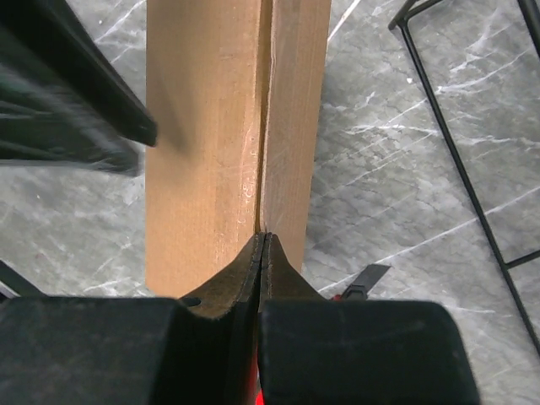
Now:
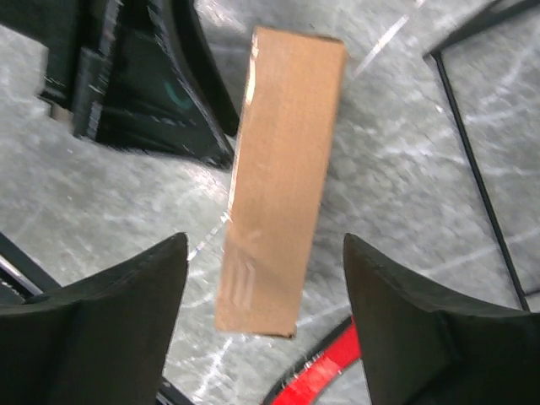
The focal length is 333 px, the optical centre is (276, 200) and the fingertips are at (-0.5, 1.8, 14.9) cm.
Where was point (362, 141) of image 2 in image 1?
[332, 118]
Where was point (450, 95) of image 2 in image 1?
[419, 64]
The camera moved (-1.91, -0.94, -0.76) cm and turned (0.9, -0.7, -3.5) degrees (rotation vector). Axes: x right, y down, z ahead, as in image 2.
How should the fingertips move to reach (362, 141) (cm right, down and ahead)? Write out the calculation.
Same point in image 1: (332, 118)
Lens distortion: small
Without the rotation = (332, 118) rotated by (-0.9, 0.7, 3.5) degrees = (341, 127)
Shift in x = 341 - 362 = -21 px
Pixels from centre = 341 - 276 = 65 px
Depth = (focal length × move right - pixels from centre × move ahead) / shift = (333 × (-1.91) - 65 × (-0.76)) / (-21) = (-636.03 - (-49.4)) / (-21) = -586.63 / (-21) = 27.9 cm
Right of the camera = (x - centre x) × depth / focal length = (362 - 276) × 27.9 / 333 = 7.2 cm
Down from the camera = (y - centre y) × depth / focal length = (141 - 200) × 27.9 / 333 = -4.9 cm
Offset = (right, down, depth) - fingertips = (7.2, -4.9, 27.9) - (-0.5, 1.8, 14.9) = (7.7, -6.7, 13.0) cm
Would the fingertips close on that exact spot? no
